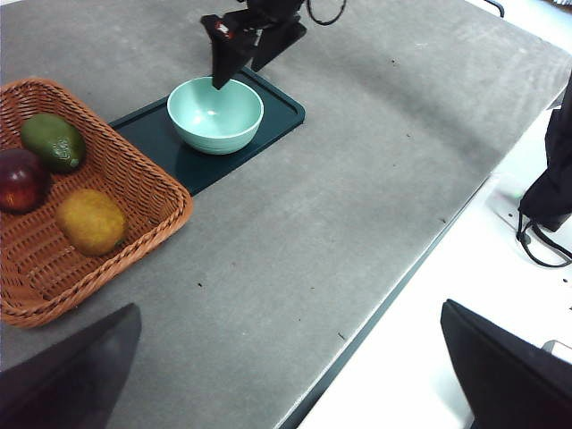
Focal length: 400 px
(1) left or right: which way does the teal bowl @ (214, 113) go to reach the yellow-brown fruit?
Solution: left
(2) To get the wicker basket @ (125, 164) over to the teal bowl @ (214, 113), would it have to go right or left in the image?
Solution: right
(3) Which way does the red fruit @ (19, 180) have to go in the picture to reach the teal bowl @ (214, 113)? Up or down?
Solution: up
(4) With the red fruit @ (19, 180) as the destination, does the dark rectangular plate @ (278, 113) travel closer to the camera or farther from the camera?
Solution: closer
(5) in this photo, which way does the green fruit @ (54, 140) have to slide to end up at the teal bowl @ (214, 113): right or left?
Solution: right
(6) Going by the photo, to move the dark rectangular plate @ (278, 113) to where the wicker basket @ (125, 164) is, would you go right or left?
Solution: left
